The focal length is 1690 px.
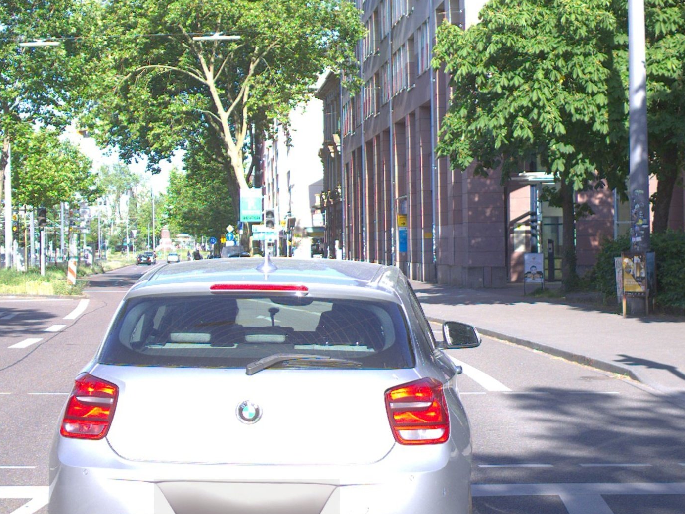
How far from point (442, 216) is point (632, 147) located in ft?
101

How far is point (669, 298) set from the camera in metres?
33.7

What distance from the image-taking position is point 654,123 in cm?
3339

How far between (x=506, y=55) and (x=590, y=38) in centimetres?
255

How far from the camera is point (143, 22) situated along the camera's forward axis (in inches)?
3112

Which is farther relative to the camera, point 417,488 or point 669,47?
point 669,47

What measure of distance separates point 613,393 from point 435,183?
175 ft

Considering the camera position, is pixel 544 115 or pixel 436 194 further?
pixel 436 194

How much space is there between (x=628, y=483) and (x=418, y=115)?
6671cm

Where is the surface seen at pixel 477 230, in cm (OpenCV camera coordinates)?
(492, -95, 6176)

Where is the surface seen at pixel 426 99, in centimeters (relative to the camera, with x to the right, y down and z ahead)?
(366, -685, 7412)

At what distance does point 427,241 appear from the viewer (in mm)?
74829

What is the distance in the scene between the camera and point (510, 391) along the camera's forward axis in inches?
703

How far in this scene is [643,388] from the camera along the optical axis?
1843 centimetres

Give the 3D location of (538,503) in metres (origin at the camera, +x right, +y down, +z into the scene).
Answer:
(1.15, 1.43, 9.91)

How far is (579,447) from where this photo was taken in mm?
13033

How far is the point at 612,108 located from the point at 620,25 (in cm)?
177

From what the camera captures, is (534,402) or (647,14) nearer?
(534,402)

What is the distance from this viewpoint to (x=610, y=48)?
35.4 meters

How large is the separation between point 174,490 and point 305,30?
231 feet

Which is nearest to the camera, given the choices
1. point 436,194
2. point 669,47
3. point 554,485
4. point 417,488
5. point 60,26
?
point 417,488

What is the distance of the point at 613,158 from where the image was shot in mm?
36958

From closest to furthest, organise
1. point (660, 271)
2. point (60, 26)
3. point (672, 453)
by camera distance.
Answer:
point (672, 453)
point (660, 271)
point (60, 26)
